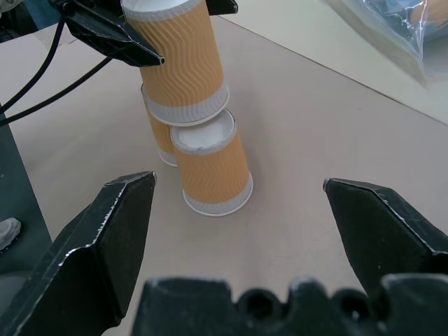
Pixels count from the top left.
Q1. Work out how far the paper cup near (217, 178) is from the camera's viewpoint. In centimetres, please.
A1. Around 22.5cm

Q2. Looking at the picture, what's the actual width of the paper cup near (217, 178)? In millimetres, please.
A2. Around 56mm

